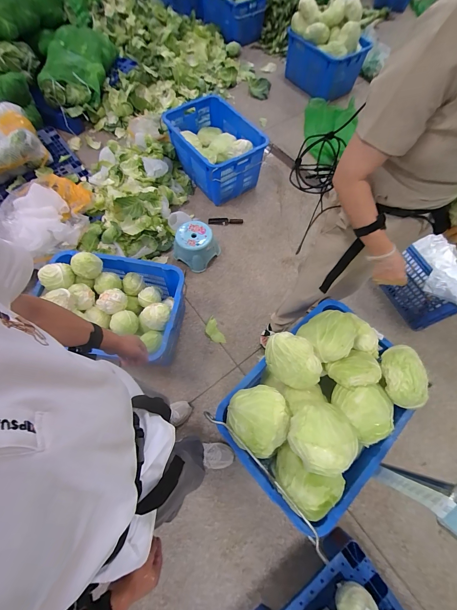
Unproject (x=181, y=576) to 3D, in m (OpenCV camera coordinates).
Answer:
(-0.187, 1.088, 1.034)

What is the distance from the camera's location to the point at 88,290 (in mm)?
1203

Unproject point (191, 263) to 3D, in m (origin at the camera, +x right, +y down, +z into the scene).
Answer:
(-0.224, -0.253, 1.561)

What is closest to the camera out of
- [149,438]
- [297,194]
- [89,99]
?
[149,438]

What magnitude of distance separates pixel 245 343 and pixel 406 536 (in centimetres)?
109.8

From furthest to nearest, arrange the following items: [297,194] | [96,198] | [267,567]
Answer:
[297,194]
[96,198]
[267,567]

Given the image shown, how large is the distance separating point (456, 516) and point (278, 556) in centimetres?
81.7

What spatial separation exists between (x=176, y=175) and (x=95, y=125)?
978mm

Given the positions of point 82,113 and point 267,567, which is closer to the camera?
point 267,567

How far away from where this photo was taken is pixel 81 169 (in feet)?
6.046

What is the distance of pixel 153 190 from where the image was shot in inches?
66.86

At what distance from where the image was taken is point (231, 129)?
6.300 feet

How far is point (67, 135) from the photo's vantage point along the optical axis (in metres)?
2.169

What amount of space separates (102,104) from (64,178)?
1.067 m

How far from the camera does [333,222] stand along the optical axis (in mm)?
764

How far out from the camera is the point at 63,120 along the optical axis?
6.893ft

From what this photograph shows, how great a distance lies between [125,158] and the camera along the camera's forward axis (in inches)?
66.00

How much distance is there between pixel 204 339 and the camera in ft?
4.784

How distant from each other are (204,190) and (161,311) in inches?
42.89

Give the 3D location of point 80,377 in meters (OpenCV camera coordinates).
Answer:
(-0.166, 0.081, 0.288)

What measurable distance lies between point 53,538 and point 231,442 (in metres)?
0.660

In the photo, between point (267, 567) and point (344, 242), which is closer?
point (344, 242)

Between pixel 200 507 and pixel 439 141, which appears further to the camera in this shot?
pixel 200 507
